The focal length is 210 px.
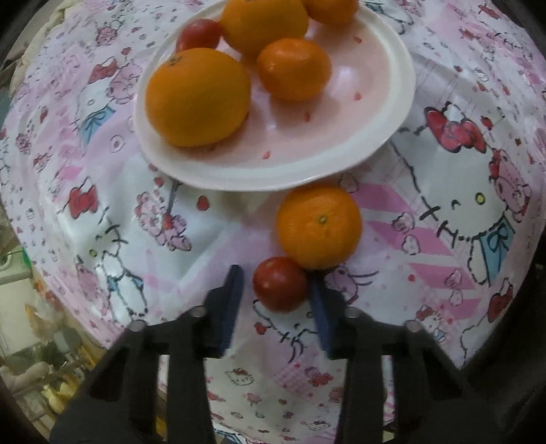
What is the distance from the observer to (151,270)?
0.12 m

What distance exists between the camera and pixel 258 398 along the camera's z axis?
4.39 inches

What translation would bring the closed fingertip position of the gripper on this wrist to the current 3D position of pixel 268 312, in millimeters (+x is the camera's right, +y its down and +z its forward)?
(-3, 22, -11)

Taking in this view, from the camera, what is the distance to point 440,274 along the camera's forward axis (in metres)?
0.10

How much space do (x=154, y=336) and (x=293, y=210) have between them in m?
0.08

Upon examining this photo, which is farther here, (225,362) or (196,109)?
(225,362)

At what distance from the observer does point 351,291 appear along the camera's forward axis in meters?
0.12

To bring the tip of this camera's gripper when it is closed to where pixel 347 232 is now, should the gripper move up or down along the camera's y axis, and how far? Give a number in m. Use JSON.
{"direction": "up", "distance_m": 0.029}

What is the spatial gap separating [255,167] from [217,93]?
43 mm

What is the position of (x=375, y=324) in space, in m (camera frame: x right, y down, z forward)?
(0.039, 0.041, 0.067)

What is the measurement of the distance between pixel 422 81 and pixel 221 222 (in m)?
0.18

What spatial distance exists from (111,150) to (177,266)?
10.8 centimetres

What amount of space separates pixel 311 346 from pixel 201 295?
77 mm

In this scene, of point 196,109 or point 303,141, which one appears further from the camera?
point 303,141

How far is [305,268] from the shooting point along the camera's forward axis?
10.7cm

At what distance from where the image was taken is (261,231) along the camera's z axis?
0.12m

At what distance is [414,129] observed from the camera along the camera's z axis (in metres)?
0.11

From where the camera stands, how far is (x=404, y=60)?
0.09 m

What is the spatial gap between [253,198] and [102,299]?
0.519ft

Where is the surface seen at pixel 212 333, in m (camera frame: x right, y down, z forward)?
(-0.023, 0.043, 0.070)

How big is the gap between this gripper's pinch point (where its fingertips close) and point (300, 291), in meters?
0.03

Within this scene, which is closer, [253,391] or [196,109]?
[196,109]

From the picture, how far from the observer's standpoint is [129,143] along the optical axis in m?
0.12

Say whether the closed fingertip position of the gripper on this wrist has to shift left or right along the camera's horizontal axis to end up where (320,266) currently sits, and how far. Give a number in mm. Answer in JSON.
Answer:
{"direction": "right", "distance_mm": 22}

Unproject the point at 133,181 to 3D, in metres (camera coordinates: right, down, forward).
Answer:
(-0.098, -0.026, 0.121)
